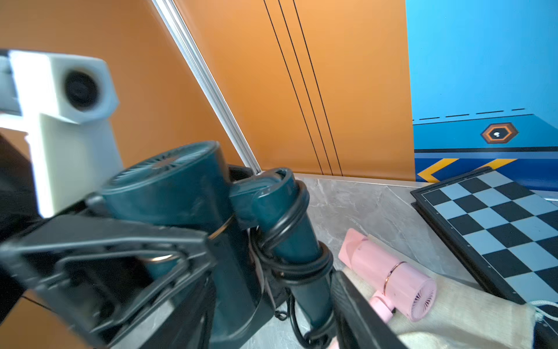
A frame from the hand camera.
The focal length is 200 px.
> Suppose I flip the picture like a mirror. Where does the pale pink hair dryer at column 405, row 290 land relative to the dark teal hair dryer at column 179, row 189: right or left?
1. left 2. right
1
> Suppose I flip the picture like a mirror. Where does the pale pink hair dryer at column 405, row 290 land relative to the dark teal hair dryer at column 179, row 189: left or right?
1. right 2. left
2
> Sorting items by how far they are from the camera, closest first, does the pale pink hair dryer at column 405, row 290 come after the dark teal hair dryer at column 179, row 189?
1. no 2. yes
2
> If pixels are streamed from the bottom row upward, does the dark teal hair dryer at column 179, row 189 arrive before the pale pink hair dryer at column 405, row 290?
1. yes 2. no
2
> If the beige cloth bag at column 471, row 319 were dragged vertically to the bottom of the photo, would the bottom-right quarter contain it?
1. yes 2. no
1
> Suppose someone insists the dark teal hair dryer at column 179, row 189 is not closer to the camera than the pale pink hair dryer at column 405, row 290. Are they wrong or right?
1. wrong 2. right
1
